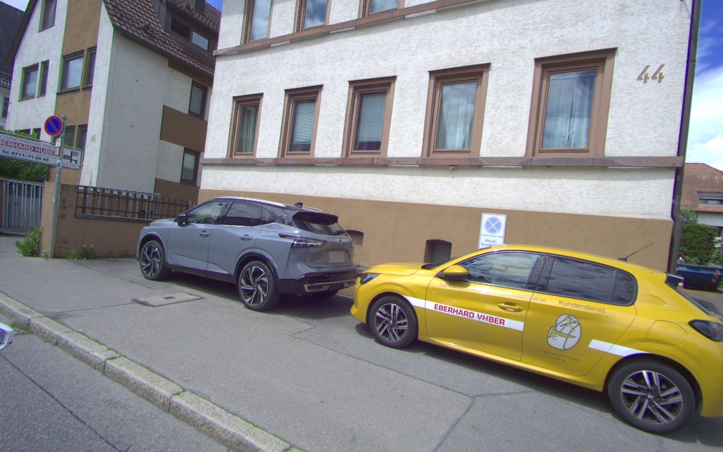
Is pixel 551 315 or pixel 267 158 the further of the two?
pixel 267 158

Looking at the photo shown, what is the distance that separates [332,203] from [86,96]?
1228cm

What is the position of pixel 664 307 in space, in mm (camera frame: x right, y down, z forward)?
(2733, 622, 3372)

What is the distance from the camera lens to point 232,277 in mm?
5671

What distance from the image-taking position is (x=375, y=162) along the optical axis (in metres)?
7.41

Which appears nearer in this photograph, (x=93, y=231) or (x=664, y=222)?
(x=664, y=222)

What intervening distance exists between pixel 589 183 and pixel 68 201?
32.7 ft

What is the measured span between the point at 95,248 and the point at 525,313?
29.5 ft

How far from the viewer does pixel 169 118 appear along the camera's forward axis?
15.2 metres

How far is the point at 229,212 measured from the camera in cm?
610

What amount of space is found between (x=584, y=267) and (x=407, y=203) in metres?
3.65

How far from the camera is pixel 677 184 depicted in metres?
5.13

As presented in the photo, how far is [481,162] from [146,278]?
639cm

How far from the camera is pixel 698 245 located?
17.8 m

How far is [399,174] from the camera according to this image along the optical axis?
23.8ft

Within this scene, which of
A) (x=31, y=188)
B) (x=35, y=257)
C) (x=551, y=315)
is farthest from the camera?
(x=31, y=188)

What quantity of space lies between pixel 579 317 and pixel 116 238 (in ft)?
31.1

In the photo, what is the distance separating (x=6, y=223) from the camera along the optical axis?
12.0m

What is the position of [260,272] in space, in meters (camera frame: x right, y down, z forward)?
(-1.51, 0.51, 5.46)

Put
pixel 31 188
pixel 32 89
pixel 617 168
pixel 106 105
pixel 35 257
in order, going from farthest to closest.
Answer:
pixel 32 89 > pixel 106 105 > pixel 31 188 > pixel 35 257 > pixel 617 168

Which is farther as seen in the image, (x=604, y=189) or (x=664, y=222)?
(x=604, y=189)

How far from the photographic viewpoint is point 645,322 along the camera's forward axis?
11.0ft

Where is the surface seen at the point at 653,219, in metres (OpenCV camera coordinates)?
(4.06, -0.22, 5.19)
